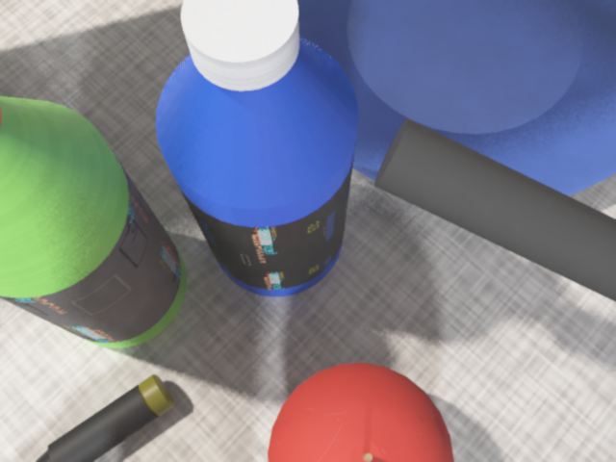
camera depth of the bottle near 261,142 = 182 mm.
closer to viewer the spot at 523,354 vs the spot at 381,428 = The spot at 381,428.
distance from the bottle near 261,142 to the spot at 453,256 = 162 mm.
the spot at 381,428 to the spot at 32,324 straight line = 182 mm.
depth reading for the spot at 517,179 = 177 mm.
the spot at 262,295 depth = 307 mm.
